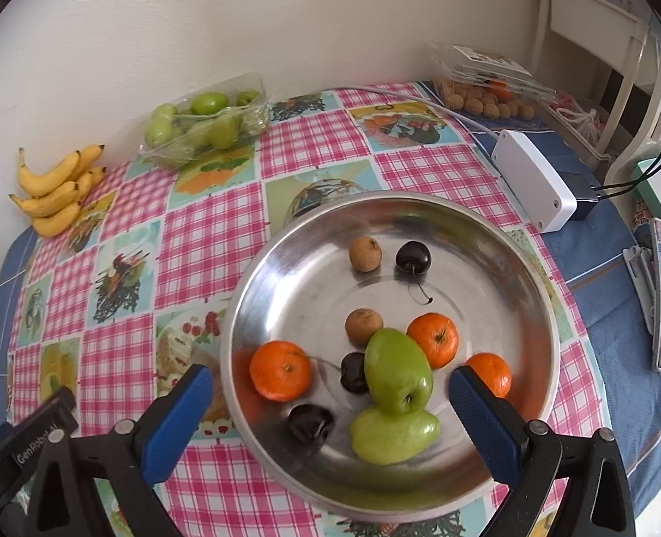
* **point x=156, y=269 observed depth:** 257 millimeters
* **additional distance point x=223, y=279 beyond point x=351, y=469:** 89 millimeters
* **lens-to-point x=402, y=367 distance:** 136 millimeters
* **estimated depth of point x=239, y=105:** 354 millimeters
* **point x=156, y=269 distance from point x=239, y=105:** 265 millimeters
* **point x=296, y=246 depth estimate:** 219 millimeters
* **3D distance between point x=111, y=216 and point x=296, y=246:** 310 millimeters
